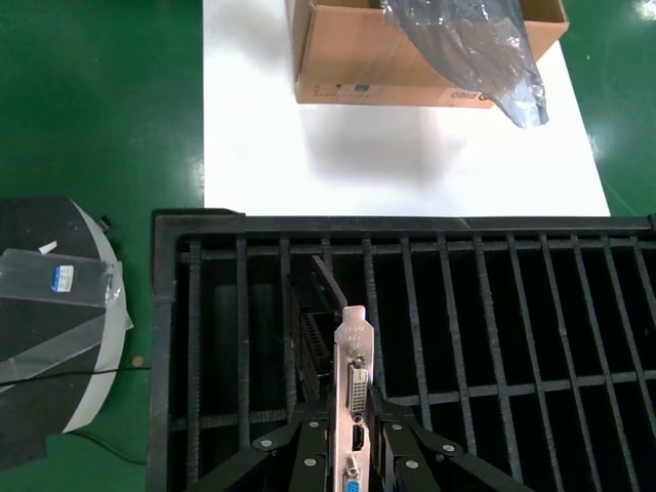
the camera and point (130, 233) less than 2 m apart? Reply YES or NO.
YES
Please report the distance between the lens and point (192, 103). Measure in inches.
50.2
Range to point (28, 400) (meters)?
0.795
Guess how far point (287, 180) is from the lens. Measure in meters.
0.523
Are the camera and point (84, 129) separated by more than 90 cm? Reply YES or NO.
YES
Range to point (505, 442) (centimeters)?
35.8
